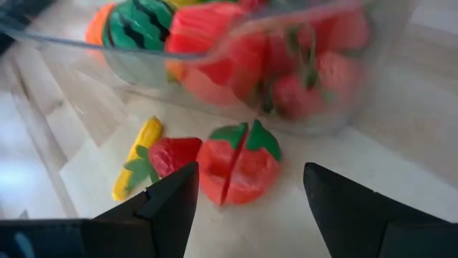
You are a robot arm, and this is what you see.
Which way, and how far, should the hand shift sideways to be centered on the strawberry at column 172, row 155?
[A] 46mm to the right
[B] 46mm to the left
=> B
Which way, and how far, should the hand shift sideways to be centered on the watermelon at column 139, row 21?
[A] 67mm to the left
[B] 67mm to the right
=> A
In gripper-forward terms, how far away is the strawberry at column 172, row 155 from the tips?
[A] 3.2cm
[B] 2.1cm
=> A
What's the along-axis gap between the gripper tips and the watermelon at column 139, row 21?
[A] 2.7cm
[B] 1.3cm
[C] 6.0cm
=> C
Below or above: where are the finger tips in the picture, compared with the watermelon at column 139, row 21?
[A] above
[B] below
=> B
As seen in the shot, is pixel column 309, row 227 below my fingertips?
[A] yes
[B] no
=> A
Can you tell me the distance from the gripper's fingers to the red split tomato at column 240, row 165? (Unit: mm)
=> 7mm
